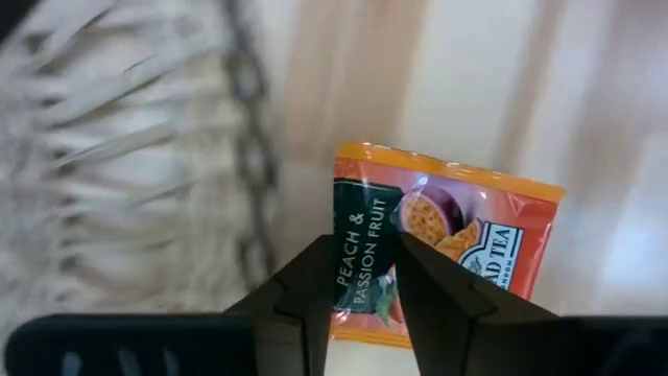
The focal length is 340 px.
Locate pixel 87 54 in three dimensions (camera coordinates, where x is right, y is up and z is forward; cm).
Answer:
(-6.5, 3.6, 8.8)

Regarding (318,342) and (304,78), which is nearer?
(318,342)

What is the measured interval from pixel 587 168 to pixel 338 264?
8.8 centimetres

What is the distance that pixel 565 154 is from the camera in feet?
0.358

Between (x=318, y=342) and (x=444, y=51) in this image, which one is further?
(x=444, y=51)

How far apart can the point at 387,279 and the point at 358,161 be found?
36 mm

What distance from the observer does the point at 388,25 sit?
9.7 centimetres

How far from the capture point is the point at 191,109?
9.2cm

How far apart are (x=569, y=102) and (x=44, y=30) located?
0.496 feet

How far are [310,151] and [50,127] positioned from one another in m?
0.070

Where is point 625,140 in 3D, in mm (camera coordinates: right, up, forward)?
(96, 17, 111)

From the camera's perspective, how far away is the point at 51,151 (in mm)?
91

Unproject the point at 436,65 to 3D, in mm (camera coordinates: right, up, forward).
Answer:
(30, 38, 100)

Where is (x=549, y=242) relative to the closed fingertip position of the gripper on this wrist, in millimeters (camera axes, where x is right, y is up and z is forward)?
(62, 2, 4)

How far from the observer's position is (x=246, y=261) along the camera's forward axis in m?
0.101

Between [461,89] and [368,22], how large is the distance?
3.4 centimetres

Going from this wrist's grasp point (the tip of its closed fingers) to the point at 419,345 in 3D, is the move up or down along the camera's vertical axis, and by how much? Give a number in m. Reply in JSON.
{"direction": "down", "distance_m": 0.020}

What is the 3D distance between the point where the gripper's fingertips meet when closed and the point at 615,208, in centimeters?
8.6

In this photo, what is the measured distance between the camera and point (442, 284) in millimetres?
71

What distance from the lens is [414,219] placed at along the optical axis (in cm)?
9.8

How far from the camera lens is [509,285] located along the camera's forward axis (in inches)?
4.11

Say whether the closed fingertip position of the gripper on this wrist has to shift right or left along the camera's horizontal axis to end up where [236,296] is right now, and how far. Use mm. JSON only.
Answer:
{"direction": "left", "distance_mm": 40}

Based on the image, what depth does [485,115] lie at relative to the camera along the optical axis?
10.4 centimetres
